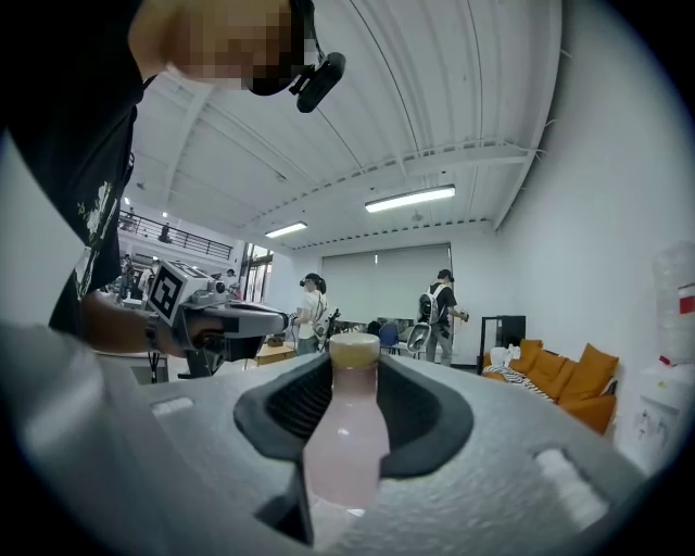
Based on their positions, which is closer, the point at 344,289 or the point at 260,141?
the point at 260,141

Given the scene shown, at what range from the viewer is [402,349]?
3356 millimetres

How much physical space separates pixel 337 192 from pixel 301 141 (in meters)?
0.911

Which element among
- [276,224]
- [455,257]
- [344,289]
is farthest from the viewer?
[344,289]

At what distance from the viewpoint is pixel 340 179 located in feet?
7.648

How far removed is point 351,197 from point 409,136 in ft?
4.727

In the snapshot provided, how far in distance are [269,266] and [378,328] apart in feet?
14.529

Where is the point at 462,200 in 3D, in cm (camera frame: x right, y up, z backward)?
(199.7, 133.1, -244.2)

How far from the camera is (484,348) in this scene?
2.011 meters

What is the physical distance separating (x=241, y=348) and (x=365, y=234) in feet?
13.947

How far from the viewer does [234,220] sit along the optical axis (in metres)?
3.671

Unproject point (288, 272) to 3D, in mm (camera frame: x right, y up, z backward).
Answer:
(-2228, 98, -5665)

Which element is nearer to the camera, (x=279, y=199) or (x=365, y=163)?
(x=365, y=163)

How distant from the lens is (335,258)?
4.994 meters

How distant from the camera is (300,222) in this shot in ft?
10.055

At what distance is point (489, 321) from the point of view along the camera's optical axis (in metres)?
2.070

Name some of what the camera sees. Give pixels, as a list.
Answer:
- bottle [344,434]

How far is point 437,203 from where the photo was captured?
8.771 feet
